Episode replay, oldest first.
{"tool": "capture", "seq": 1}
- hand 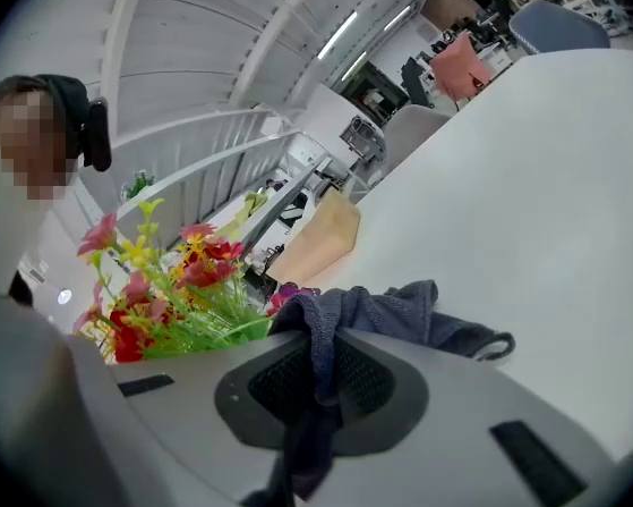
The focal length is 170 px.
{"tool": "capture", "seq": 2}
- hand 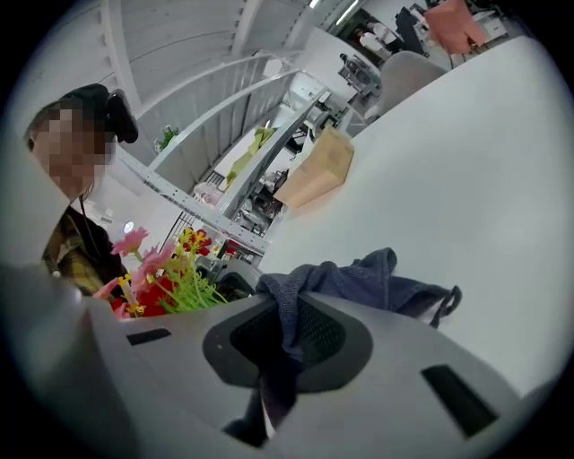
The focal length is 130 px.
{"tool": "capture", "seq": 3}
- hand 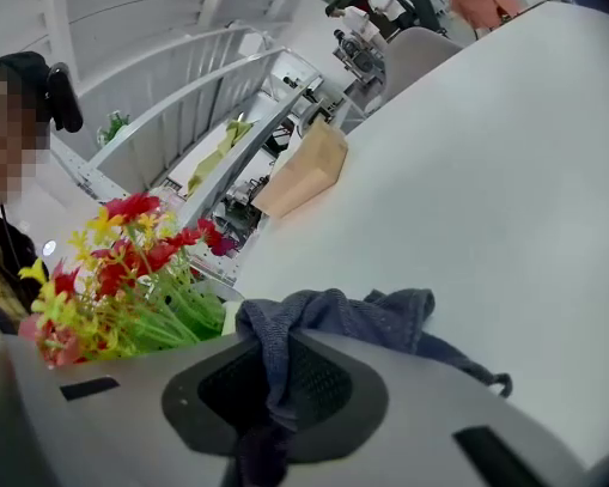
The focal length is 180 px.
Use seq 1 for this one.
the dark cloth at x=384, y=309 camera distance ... 0.112 meters
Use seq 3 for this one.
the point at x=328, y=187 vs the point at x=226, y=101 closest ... the point at x=328, y=187
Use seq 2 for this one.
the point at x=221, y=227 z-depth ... 0.579 meters
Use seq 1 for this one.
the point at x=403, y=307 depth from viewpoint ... 0.109 meters
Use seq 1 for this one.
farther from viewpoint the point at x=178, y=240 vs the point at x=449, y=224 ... the point at x=178, y=240
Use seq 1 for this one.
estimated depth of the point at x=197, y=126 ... 0.940 meters
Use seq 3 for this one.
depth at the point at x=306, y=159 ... 0.272 meters
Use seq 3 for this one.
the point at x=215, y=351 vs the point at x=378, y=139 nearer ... the point at x=215, y=351
